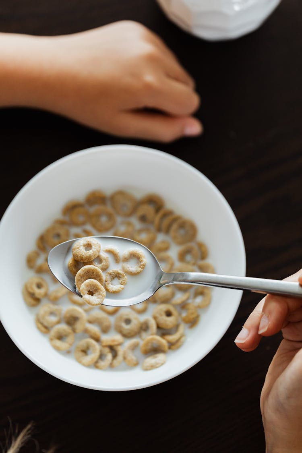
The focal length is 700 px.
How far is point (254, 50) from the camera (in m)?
0.361
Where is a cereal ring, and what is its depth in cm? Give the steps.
Pixel: (83, 250)
Opposite edges: (72, 256), (99, 243)
Span in the image = √((99 − 72)² + (256 − 243)²) = 30 px
True span ≈ 1.3 cm
Distance from the camera = focal length × true span / span in the image = 700 × 1.3 / 30 = 30.3 cm
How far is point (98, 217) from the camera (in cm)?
34.7
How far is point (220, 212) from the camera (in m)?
0.328
